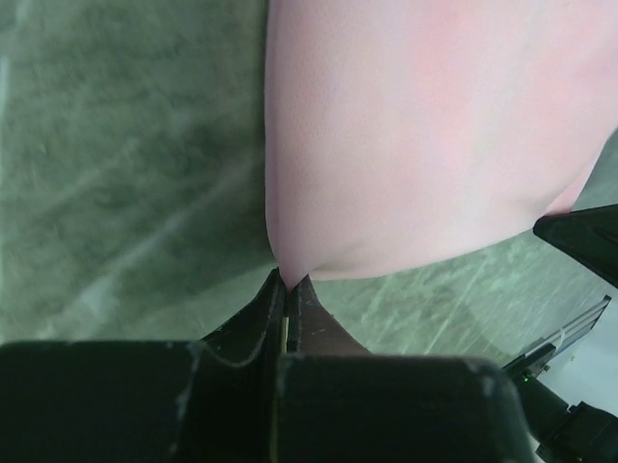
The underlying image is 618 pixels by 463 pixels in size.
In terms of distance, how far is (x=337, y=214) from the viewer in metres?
0.152

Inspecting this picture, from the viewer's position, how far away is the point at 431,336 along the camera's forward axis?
298 millimetres

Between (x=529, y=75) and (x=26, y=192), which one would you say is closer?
(x=26, y=192)

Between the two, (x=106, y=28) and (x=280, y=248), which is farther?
(x=280, y=248)

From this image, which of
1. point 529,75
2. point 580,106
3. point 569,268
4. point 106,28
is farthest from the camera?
point 569,268

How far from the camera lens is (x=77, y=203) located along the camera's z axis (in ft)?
0.358

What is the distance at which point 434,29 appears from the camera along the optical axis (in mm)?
133

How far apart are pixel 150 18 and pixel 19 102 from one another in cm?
3.8

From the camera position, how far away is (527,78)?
17.2 centimetres

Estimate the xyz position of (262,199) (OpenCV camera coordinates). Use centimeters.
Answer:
(-1.7, -1.3, 14.5)

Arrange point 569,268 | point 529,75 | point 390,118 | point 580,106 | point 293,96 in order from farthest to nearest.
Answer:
point 569,268, point 580,106, point 529,75, point 390,118, point 293,96

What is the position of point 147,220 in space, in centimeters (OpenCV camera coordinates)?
(-5.2, -0.4, 12.3)

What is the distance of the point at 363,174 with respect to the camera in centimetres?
14.9

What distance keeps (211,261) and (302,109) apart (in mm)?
66

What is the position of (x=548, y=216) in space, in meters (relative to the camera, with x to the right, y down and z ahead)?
(0.168, -0.012, 0.261)

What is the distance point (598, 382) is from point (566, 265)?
0.454 m

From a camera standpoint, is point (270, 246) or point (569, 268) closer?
point (270, 246)

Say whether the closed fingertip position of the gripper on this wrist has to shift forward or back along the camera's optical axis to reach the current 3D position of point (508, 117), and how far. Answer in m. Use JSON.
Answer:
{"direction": "forward", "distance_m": 0.029}

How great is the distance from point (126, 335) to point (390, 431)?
13.7 cm

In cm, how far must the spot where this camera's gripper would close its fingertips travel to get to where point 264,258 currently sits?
1.8

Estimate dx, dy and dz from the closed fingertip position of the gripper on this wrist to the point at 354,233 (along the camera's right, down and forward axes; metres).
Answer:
(0.026, -0.018, 0.012)

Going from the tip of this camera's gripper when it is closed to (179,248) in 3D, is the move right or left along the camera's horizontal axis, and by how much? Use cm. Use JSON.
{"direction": "left", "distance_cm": 4.0}

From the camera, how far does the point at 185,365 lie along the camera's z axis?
0.115 feet

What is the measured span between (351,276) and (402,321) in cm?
9.9

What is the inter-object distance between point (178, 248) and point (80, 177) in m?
0.040

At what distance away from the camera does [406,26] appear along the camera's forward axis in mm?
127

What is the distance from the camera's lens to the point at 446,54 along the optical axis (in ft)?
0.465
